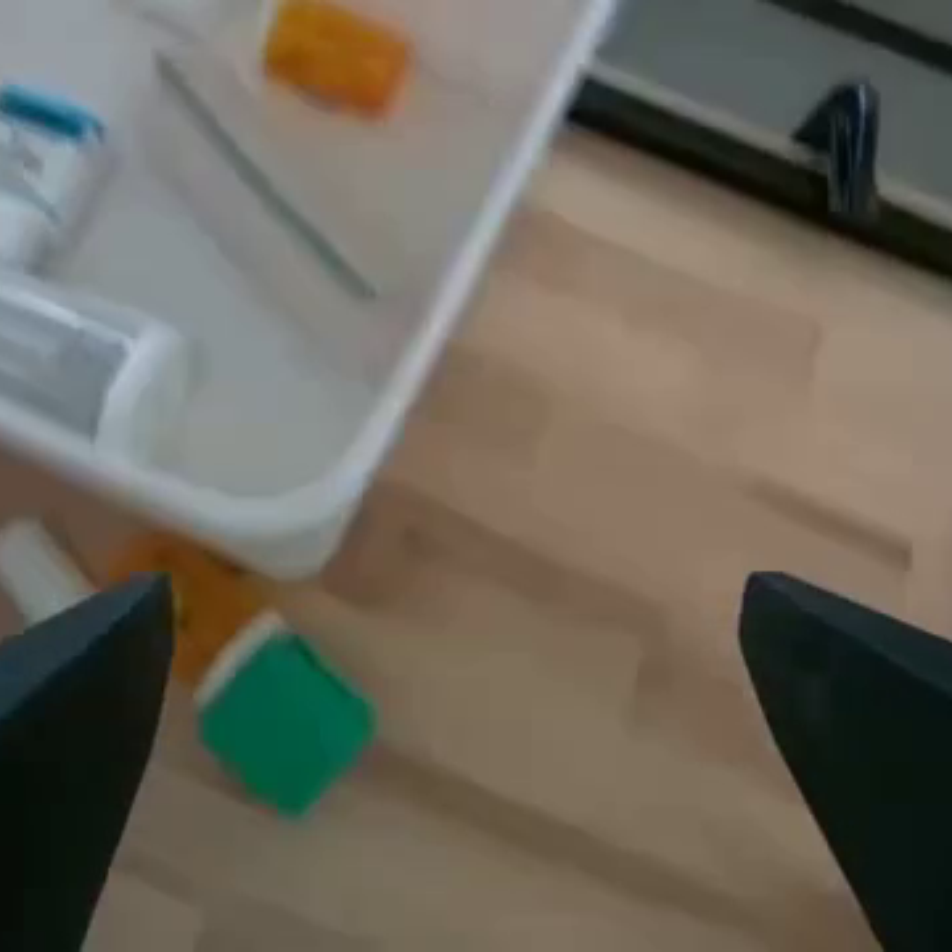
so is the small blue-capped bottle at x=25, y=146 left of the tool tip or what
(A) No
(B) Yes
B
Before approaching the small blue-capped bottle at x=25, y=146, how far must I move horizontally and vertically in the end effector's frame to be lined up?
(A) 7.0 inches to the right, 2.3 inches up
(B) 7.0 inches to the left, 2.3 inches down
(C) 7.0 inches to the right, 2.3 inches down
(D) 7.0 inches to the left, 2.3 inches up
D
